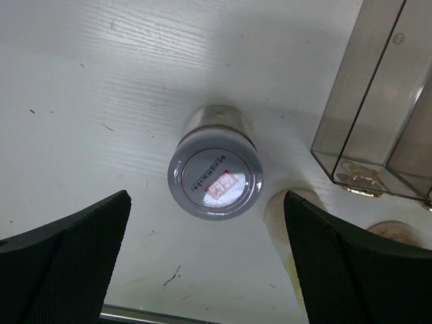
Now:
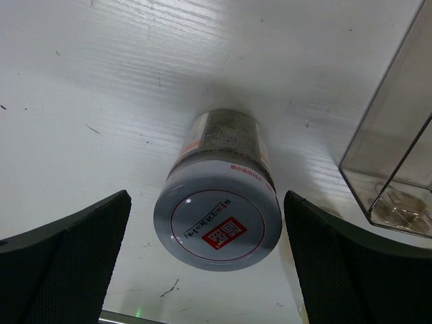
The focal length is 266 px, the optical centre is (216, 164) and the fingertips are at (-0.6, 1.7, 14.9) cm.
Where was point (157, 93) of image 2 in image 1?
[162, 95]
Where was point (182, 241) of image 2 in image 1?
[190, 194]
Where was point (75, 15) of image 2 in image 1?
[96, 36]
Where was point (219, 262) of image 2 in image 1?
[217, 211]
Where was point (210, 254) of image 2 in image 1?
[211, 203]
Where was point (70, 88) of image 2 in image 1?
[90, 93]
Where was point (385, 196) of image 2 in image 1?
[346, 168]
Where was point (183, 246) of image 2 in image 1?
[190, 198]
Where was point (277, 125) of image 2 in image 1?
[259, 117]
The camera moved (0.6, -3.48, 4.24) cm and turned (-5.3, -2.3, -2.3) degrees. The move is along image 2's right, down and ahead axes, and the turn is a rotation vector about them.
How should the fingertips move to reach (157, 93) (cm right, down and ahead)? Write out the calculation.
Match in image 1: (162, 95)
Lens distortion: small
With the camera's turn undone = (162, 95) rotated by (5.3, 2.3, 2.3) degrees = (175, 67)
Shift in y = 67 − 93 = -26 px
Pixels from centre = 67 − 164 = -97 px
Depth = (focal length × move down − pixels from centre × move ahead) / shift = (266 × (-3.48) − (-97) × 4.24) / (-26) = (-925.68 − (-411.28)) / (-26) = -514.4 / (-26) = 19.8 cm
Right of the camera = (x − centre x) × depth / focal length = (157 − 216) × 19.8 / 266 = -4.4 cm
Down from the camera = (y − centre y) × depth / focal length = (93 − 164) × 19.8 / 266 = -5.3 cm
Offset = (right, down, depth) − fingertips = (-4.4, -5.3, 19.8) − (-0.6, 1.7, 14.9) = (-3.8, -7.0, 4.9) cm
Between the fingers? no
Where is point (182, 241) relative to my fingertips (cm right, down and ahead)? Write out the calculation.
Match in image 1: (190, 194)
Lens distortion: small
With the camera's turn undone = (190, 194) rotated by (5.3, 2.3, 2.3) degrees = (200, 168)
Shift in y = 168 − 241 = -73 px
Pixels from centre = 168 − 164 = 4 px
Depth = (focal length × move down − pixels from centre × move ahead) / shift = (266 × (-3.48) − 4 × 4.24) / (-73) = (-925.68 − 16.96) / (-73) = -942.64 / (-73) = 12.9 cm
Right of the camera = (x − centre x) × depth / focal length = (182 − 216) × 12.9 / 266 = -1.6 cm
Down from the camera = (y − centre y) × depth / focal length = (241 − 164) × 12.9 / 266 = 3.7 cm
Offset = (right, down, depth) − fingertips = (-1.6, 3.7, 12.9) − (-0.6, 1.7, 14.9) = (-1.0, 2.0, -2.0) cm
Between the fingers? maybe
